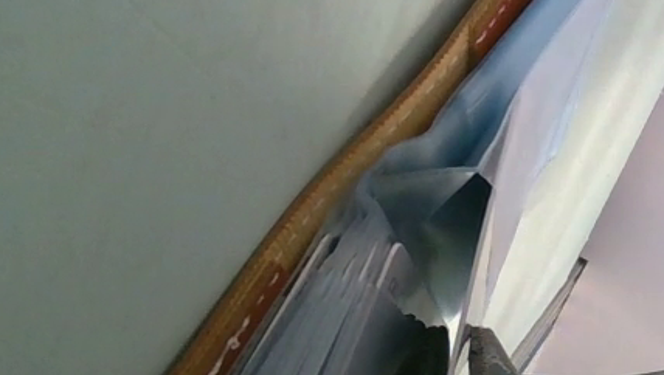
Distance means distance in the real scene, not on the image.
What is the direct line distance between the point at [523, 352] and the point at [292, 259]?
=> Best guess: 18.5 inches.
Tell me how far into the scene the point at [245, 127] sits, measured from the camera.
=> I'd estimate 2.9 inches.
Estimate the real-world distance between the point at [245, 127] and the point at [581, 298].
=> I get 24.6 inches.
which one is more distant the point at [581, 298] or the point at [491, 25]
=> I think the point at [581, 298].
Which one's nearer, the point at [402, 101] or the point at [523, 352]?
=> The point at [402, 101].
